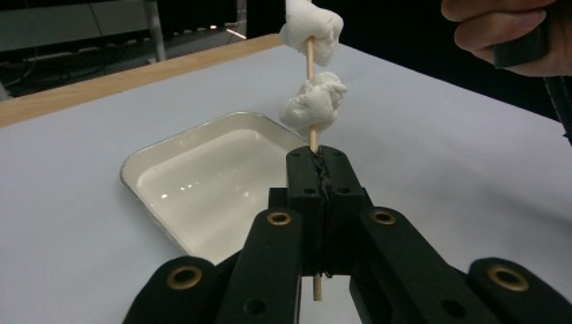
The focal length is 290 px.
Prompt: What's the camera depth reading for the marshmallows at (313, 101)? Use mm.
Response: Approximately 133 mm

Prompt: Next, the distance between the point at (424, 185) and the point at (180, 72). Use mm.
Response: Approximately 377 mm

Prompt: Could you estimate how far the point at (474, 143) is from the camera? Use mm.
Response: Approximately 348 mm

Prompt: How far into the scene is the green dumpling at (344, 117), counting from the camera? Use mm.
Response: Not in view

Prompt: In this picture, how far from the camera is the tray at (203, 196)? Use mm.
Response: Approximately 241 mm

